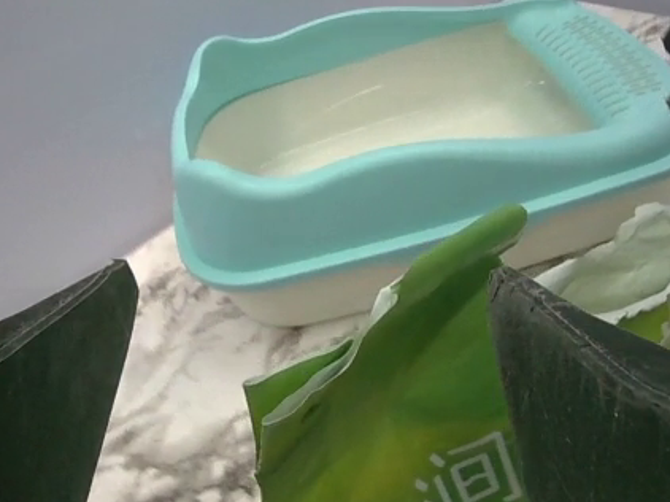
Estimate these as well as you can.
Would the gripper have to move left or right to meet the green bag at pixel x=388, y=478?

right

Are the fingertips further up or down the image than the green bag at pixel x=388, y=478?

up

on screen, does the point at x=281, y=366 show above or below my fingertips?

below

